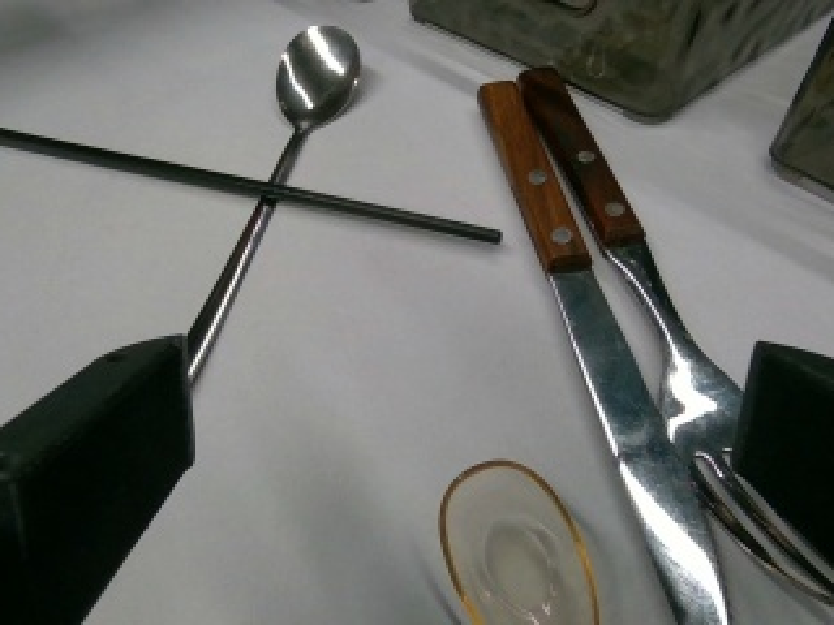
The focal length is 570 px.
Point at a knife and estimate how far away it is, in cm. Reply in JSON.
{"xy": [650, 467], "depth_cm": 12.6}
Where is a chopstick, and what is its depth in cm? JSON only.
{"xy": [56, 149], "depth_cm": 24.1}
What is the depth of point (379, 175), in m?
0.206
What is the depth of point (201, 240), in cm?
19.6
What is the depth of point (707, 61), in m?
0.202
